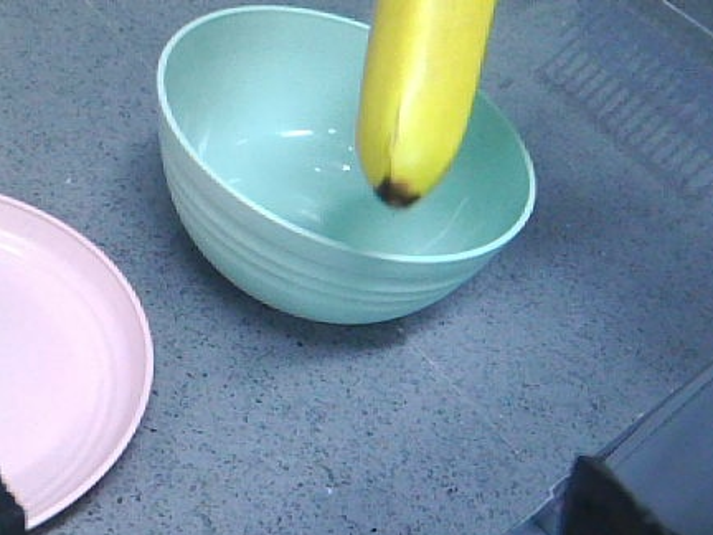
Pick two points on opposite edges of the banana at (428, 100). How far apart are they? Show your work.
Real size ≈ 4.1 cm
Edge pixels: (361, 88), (470, 108)
Apparent size = √((470 − 361)² + (108 − 88)²) = 111 px
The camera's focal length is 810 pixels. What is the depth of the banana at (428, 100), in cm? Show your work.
Depth = focal length × real size / apparent size = 810 × 4.1 / 111 = 29.9 cm
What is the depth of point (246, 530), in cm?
35.1
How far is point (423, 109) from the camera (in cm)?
28.9
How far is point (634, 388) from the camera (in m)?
0.485
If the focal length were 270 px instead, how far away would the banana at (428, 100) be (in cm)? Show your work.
Depth = focal length × real size / apparent size = 270 × 4.1 / 111 = 10.0 cm
